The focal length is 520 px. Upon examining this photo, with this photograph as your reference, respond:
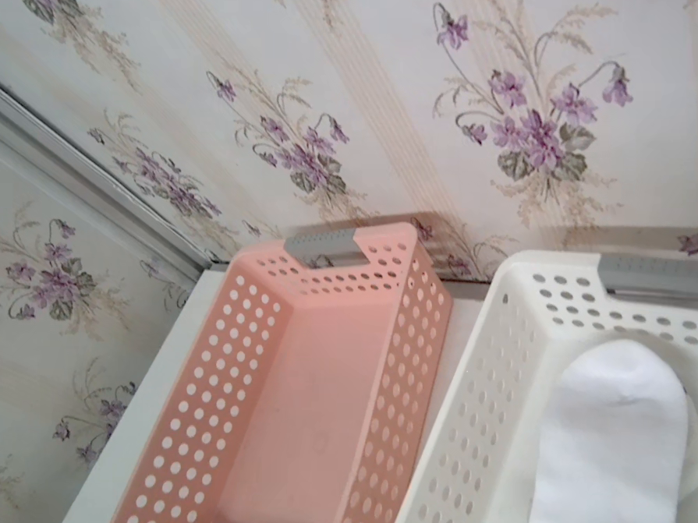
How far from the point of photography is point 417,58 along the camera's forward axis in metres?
0.331

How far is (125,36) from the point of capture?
0.453 m

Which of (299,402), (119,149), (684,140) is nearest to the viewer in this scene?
(684,140)

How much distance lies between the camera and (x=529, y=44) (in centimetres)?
28.5

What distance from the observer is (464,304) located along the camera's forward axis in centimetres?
44.1

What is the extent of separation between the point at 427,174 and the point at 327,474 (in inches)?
9.36

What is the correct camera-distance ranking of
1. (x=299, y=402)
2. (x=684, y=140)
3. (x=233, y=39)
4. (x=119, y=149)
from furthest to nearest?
(x=119, y=149) > (x=299, y=402) > (x=233, y=39) > (x=684, y=140)

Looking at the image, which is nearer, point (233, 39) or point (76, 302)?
point (233, 39)

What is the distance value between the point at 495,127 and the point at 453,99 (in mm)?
32

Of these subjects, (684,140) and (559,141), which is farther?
(559,141)

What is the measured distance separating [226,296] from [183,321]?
0.194 metres

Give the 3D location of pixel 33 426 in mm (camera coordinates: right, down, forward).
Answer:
(-351, 180, 654)

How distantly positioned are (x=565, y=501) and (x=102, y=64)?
1.576ft

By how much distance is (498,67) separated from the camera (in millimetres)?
306

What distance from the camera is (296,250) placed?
1.586ft

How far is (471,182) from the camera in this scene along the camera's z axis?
1.268 feet

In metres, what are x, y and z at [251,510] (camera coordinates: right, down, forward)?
(-0.080, 0.200, 0.450)

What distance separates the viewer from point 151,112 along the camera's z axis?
525 millimetres

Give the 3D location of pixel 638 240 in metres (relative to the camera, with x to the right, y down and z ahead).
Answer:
(0.203, -0.014, 0.342)

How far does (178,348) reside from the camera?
0.658 m

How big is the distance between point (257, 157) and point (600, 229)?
302mm

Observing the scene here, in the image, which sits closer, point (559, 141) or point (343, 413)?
point (559, 141)

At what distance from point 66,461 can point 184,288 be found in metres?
0.241
